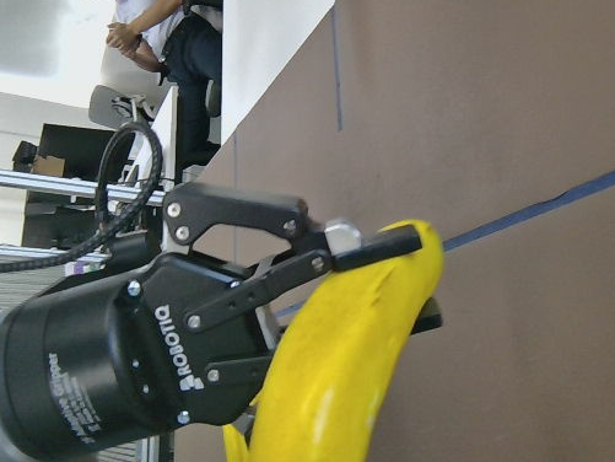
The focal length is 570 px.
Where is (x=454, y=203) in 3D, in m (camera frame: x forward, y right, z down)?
(0.522, 0.136, -0.026)

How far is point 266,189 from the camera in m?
0.943

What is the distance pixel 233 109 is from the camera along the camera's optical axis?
1487 millimetres

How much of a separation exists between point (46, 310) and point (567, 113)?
14.63 inches

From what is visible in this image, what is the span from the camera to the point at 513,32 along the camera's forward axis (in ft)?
1.563

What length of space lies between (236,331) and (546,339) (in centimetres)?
27.5

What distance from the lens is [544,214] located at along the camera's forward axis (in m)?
0.427

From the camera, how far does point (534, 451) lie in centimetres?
41.3

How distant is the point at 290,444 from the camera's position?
0.185 meters

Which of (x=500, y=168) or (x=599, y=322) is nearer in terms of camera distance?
(x=599, y=322)

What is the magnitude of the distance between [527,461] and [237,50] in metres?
1.324

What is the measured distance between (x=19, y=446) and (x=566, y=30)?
0.441 meters

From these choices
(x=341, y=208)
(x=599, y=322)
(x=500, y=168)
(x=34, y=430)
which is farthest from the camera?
(x=341, y=208)

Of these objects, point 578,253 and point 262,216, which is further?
point 578,253

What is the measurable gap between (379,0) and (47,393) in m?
0.597

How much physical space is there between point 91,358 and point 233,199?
3.32 inches

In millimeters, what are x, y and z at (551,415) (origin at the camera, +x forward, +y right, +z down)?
(403, 176, 133)

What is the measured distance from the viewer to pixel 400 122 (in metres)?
0.613

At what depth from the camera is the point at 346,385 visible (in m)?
0.192

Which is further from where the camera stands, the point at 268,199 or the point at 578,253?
the point at 578,253

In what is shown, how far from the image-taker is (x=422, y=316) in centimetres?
22.8

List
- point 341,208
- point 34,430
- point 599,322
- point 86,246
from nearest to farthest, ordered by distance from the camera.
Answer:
point 34,430, point 86,246, point 599,322, point 341,208

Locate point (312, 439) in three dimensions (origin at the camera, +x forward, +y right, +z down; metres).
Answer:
(0.184, 0.002, 0.068)
